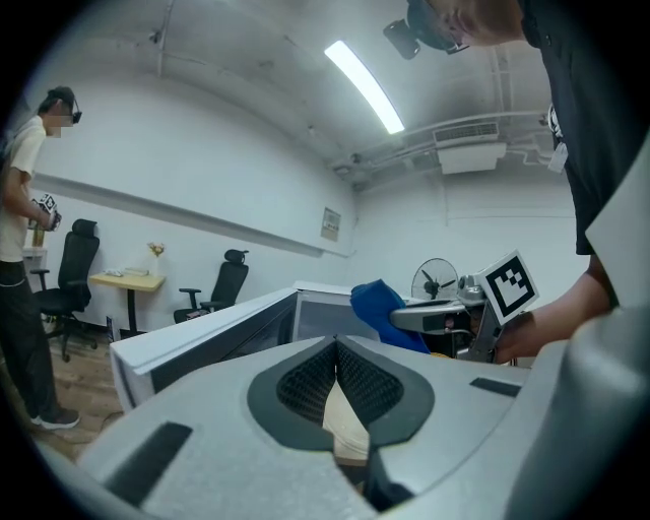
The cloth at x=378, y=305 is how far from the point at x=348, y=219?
307 cm.
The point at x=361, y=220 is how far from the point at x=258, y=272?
225 cm.
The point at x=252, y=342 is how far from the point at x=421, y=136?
289 cm.
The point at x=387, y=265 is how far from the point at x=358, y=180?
188 cm.
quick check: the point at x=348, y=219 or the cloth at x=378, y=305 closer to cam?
The cloth at x=378, y=305.
